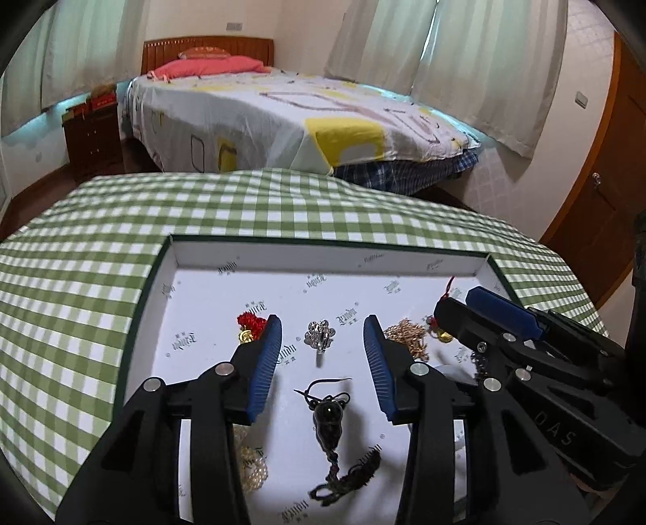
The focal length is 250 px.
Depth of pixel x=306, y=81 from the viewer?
Its depth is about 1095 millimeters.

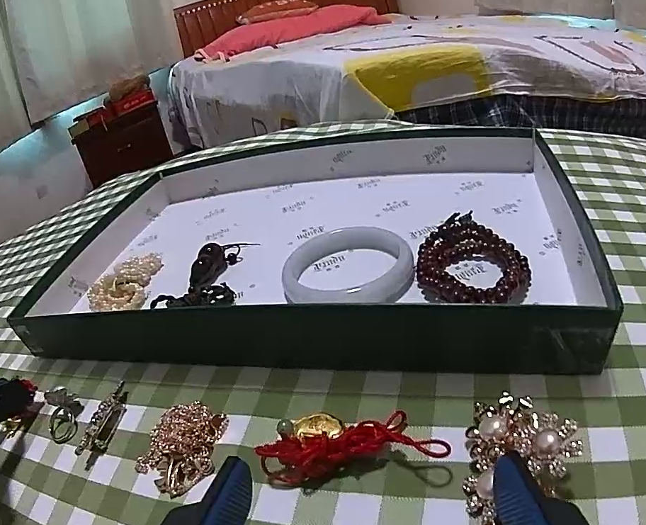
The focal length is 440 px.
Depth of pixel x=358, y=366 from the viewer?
Its depth is about 173 millimeters.

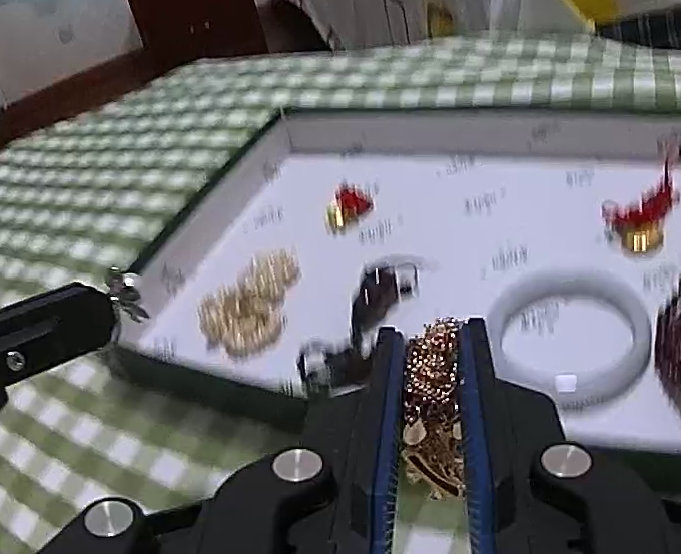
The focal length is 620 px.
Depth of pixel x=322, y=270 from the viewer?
Its depth is about 320 millimeters.

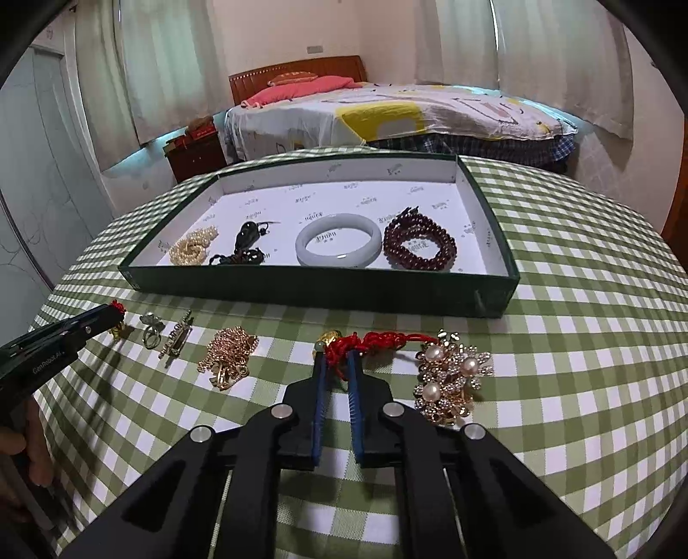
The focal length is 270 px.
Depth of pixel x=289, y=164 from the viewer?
Its depth is about 307 millimeters.

